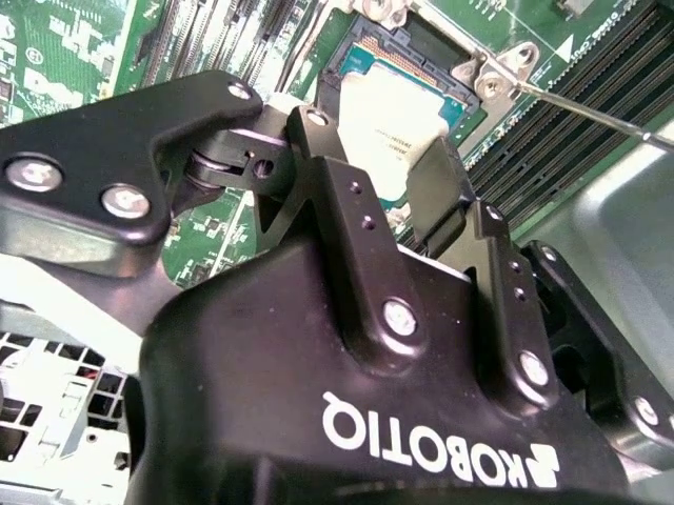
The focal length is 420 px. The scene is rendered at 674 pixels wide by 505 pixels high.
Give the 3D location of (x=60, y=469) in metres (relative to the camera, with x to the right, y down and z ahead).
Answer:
(-0.122, 0.096, 0.183)

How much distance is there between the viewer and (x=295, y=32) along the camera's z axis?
130mm

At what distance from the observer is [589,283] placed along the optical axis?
15.8 centimetres

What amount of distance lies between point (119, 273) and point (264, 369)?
0.088 ft

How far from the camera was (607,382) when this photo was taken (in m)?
0.084

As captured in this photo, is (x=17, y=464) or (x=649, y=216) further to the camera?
(x=17, y=464)

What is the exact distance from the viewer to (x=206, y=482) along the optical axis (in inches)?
1.68

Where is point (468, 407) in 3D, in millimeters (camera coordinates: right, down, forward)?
(20, 24, 64)

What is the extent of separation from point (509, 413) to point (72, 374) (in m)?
0.247

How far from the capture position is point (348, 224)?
7.1 centimetres

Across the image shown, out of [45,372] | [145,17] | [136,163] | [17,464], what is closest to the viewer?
[136,163]

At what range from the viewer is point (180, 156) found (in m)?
0.084

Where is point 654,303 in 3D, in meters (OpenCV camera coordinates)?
(0.105, 0.017, 0.137)

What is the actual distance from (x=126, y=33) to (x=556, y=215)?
0.561 feet

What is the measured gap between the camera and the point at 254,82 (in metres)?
0.141

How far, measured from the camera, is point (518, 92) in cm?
14.2

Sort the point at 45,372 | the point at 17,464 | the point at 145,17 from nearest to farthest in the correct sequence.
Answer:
the point at 145,17 < the point at 17,464 < the point at 45,372

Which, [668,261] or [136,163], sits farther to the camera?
[668,261]

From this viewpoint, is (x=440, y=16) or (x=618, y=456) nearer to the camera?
(x=618, y=456)

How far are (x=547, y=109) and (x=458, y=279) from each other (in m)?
0.097

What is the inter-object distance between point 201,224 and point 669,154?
18.9 centimetres

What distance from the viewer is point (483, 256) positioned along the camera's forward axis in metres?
0.091

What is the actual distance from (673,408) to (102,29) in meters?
0.183
